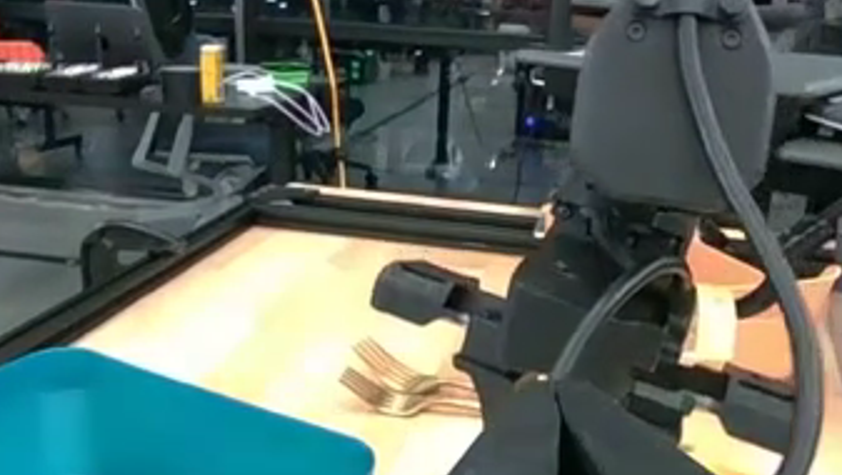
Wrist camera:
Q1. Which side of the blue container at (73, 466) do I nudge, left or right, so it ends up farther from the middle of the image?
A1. right

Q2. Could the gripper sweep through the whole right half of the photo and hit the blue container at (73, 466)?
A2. no

